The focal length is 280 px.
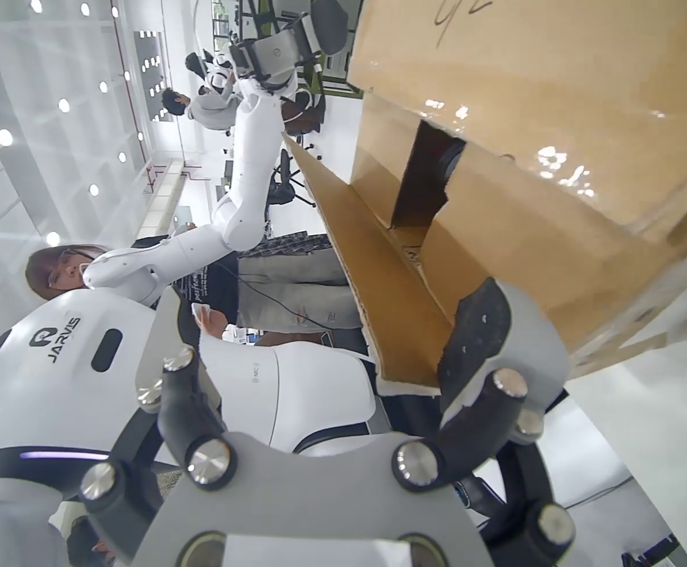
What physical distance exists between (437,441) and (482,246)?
132 millimetres

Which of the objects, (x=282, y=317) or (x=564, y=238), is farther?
(x=282, y=317)

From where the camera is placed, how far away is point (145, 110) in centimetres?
501.4

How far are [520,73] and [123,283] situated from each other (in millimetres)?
679

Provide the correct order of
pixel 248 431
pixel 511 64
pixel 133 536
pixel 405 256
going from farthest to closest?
pixel 248 431 → pixel 405 256 → pixel 511 64 → pixel 133 536

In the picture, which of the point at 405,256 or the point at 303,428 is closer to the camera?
the point at 405,256

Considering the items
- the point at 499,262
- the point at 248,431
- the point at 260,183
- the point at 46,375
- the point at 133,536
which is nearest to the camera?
the point at 133,536

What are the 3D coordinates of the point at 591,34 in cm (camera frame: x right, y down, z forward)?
(9.3, -9.2, 9.1)

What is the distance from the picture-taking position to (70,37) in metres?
3.564

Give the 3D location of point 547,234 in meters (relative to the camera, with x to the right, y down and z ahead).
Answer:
(0.096, -0.022, 0.130)

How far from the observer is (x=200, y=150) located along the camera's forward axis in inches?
213.13

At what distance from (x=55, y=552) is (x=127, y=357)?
0.775 feet

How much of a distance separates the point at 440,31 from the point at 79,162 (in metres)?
6.230

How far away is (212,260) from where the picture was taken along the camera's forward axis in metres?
0.638

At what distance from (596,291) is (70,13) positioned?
7.106 metres

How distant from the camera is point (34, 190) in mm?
3446

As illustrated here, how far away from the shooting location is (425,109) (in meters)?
0.166

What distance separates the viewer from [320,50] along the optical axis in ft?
1.037

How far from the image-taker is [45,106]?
3406 mm

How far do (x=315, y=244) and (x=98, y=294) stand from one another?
756 mm

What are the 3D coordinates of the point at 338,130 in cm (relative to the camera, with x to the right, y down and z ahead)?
(-5.2, -136.1, 239.1)

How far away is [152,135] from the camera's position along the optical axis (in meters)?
5.172

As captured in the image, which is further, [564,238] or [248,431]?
[248,431]
